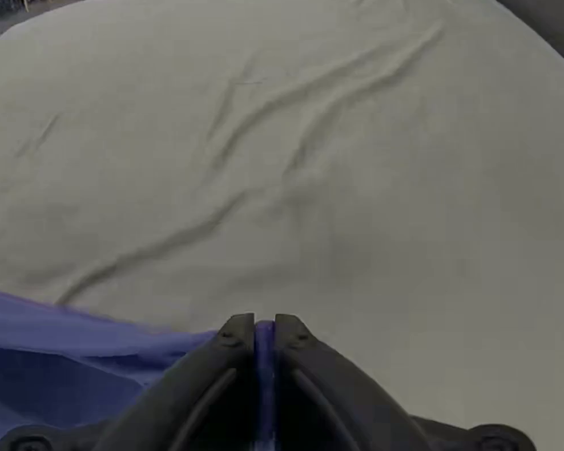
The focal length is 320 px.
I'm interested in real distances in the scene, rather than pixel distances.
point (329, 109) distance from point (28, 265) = 434 mm
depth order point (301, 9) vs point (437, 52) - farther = Point (301, 9)
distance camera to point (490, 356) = 236 mm
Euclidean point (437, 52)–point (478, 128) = 214 mm
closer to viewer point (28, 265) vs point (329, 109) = Point (28, 265)
